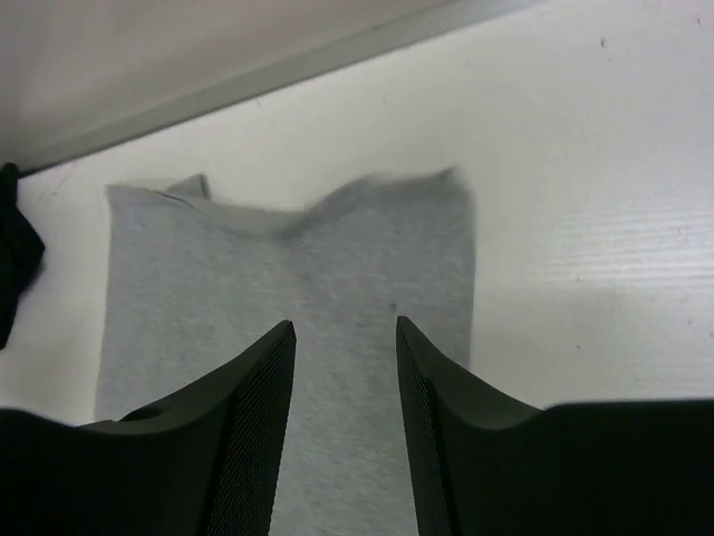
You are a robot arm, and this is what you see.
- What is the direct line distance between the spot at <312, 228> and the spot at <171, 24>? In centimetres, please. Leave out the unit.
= 18.1
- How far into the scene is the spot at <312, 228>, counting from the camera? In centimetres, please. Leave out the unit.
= 33.7
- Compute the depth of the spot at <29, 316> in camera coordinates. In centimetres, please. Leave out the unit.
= 53.4
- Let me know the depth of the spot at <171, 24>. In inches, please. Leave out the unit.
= 12.5
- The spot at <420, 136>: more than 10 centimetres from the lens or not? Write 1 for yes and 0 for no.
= 1
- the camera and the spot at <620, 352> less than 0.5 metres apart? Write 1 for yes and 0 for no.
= 1
